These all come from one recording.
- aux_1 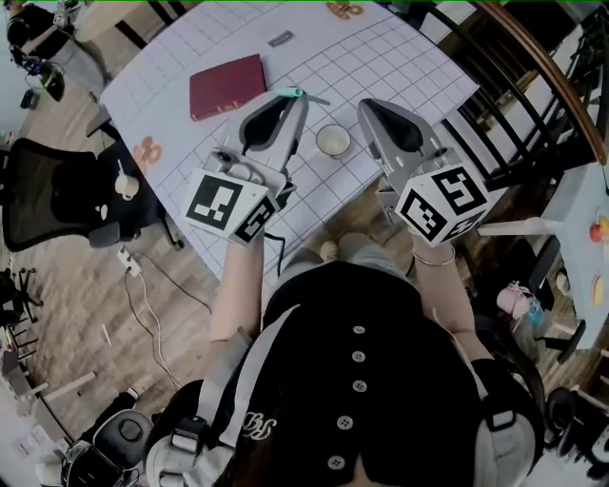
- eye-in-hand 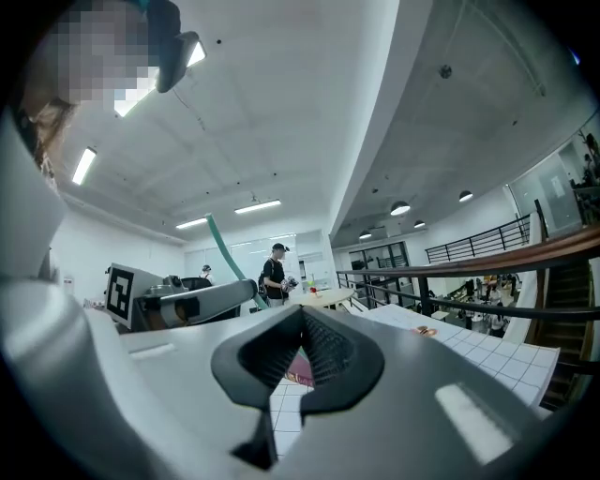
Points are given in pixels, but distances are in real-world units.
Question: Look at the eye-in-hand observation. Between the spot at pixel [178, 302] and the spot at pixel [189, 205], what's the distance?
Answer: Roughly 545 cm.

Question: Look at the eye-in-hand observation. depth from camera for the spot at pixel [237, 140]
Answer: Roughly 237 cm.

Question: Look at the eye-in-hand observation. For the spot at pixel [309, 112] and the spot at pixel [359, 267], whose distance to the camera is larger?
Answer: The spot at pixel [359, 267].

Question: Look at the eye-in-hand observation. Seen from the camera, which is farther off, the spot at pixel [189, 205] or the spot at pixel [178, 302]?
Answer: The spot at pixel [189, 205].

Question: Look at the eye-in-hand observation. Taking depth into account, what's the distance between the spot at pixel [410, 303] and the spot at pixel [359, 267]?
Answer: Roughly 244 cm.

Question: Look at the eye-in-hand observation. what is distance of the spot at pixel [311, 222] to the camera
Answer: Roughly 440 cm.

